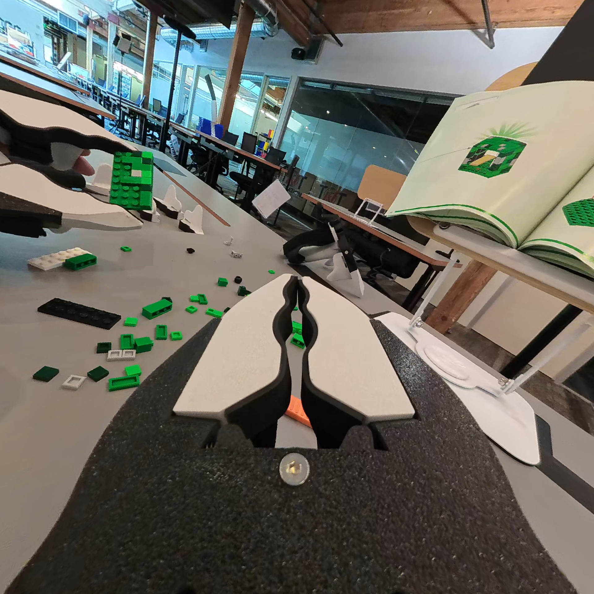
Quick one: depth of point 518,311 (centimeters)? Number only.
292.0
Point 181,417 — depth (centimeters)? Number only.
6.2
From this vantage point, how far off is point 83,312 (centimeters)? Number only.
19.0
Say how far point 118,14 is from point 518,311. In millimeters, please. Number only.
8733
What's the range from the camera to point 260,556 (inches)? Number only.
1.5
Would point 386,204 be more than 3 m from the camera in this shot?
No
